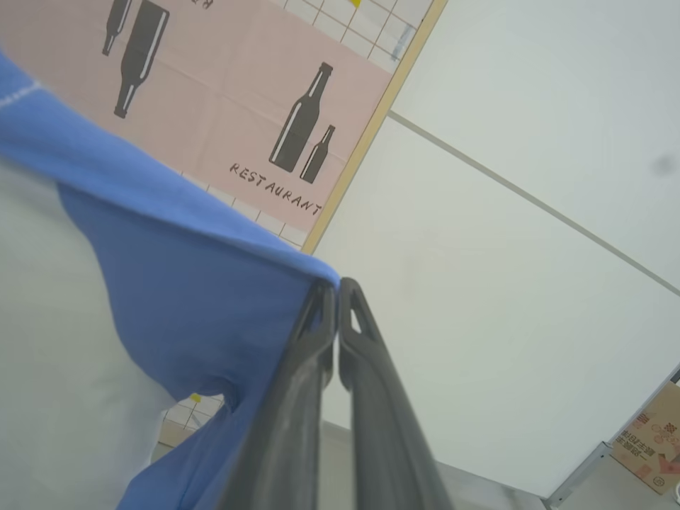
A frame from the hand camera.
The image puts the cardboard box at (668, 440) at a depth of 2001 mm.
The image puts the spot at pixel (650, 456) at a depth of 2031 mm.
The image puts the spot at pixel (586, 376) at a depth of 1010 mm.
The image puts the spot at pixel (571, 431) at a depth of 1081 mm.
The image puts the spot at pixel (472, 93) at a depth of 673 mm.
The image puts the spot at pixel (649, 440) at a depth of 2040 mm.
